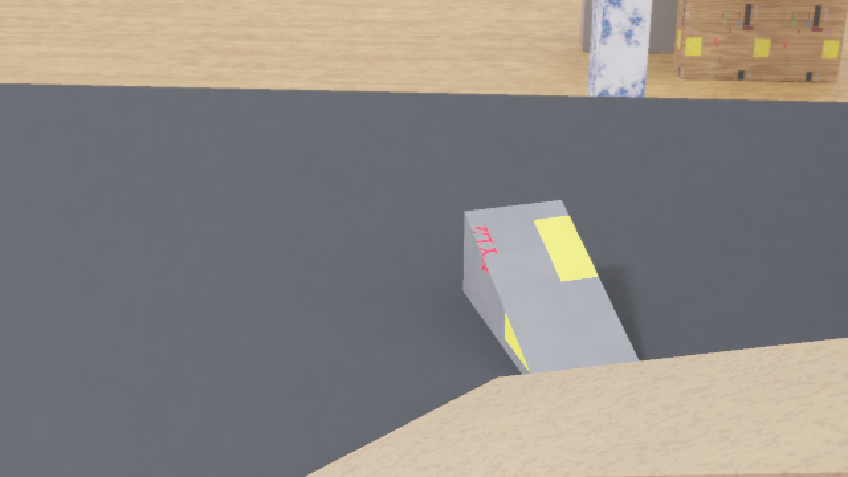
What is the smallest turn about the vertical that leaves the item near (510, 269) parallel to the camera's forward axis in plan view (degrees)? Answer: 17
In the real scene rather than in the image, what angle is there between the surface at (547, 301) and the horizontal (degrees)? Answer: 22
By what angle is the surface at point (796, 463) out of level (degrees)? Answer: 28
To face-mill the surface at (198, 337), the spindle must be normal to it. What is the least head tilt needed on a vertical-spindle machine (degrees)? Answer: 0
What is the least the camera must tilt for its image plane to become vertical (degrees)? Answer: 25
